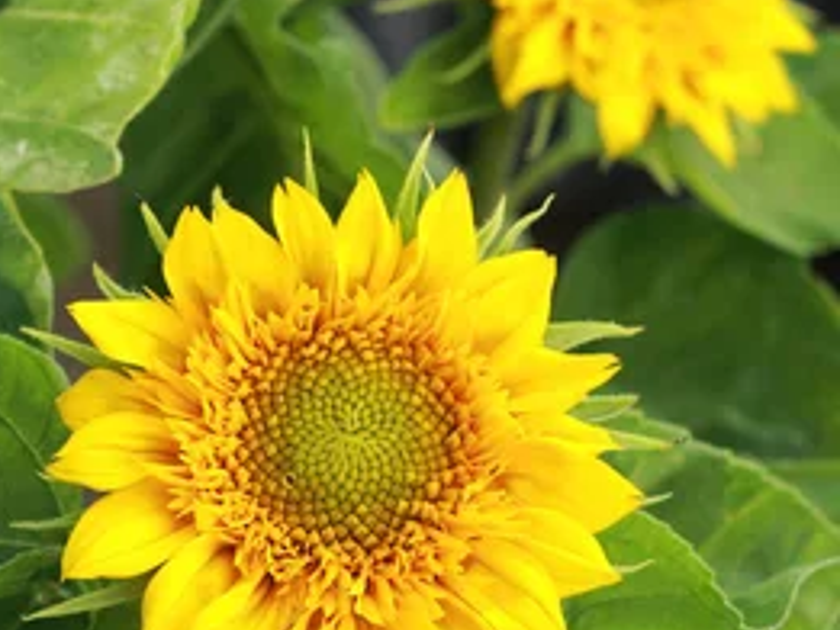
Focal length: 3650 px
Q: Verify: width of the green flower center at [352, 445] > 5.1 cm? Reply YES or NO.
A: NO
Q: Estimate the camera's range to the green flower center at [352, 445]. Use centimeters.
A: 72.3 cm
